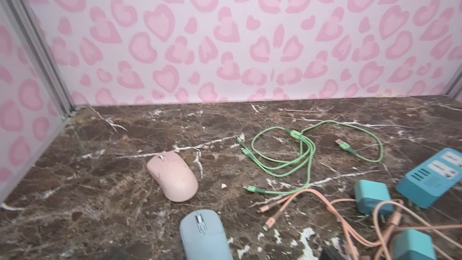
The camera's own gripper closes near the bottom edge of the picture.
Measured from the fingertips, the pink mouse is 25 centimeters away.
